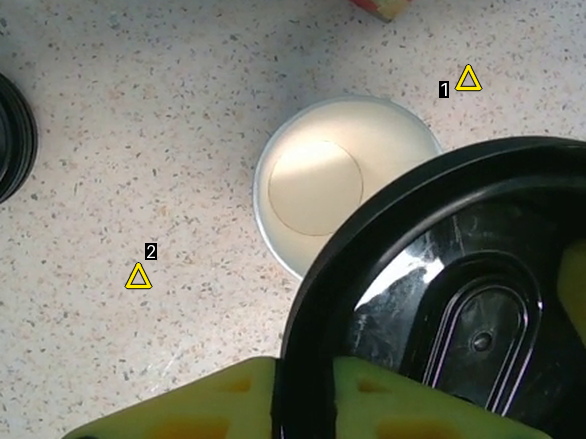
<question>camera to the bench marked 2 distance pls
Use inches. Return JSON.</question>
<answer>{"answer_in": 12.8}</answer>
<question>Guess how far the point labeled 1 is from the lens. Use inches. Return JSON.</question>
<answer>{"answer_in": 13.3}</answer>
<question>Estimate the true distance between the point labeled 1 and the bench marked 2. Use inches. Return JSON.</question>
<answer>{"answer_in": 9.8}</answer>
